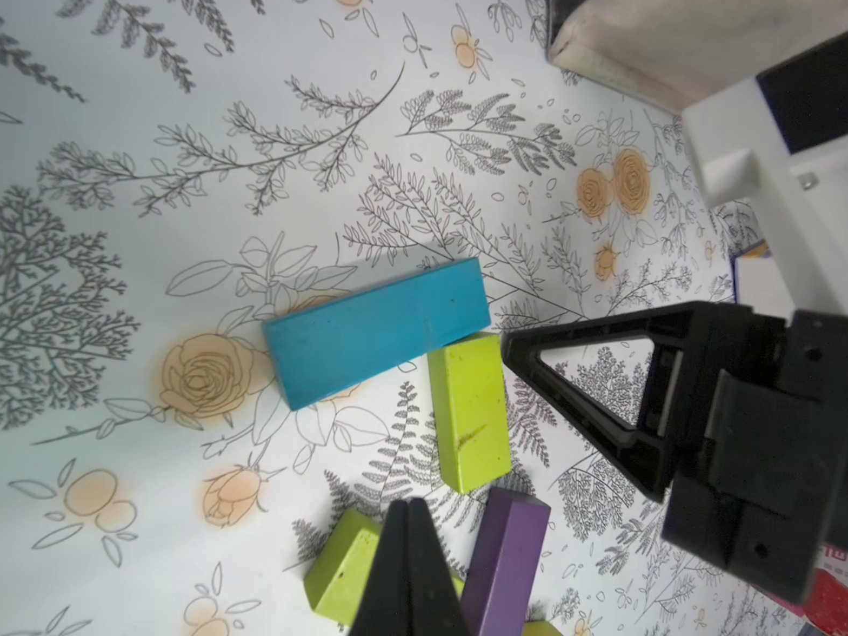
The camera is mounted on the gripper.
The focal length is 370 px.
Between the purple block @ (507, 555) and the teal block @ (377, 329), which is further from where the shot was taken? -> the purple block
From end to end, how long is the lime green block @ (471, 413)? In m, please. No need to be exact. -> about 0.06 m
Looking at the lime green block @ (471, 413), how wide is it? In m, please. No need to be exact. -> about 0.03 m
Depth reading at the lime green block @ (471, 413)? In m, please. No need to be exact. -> about 0.15 m
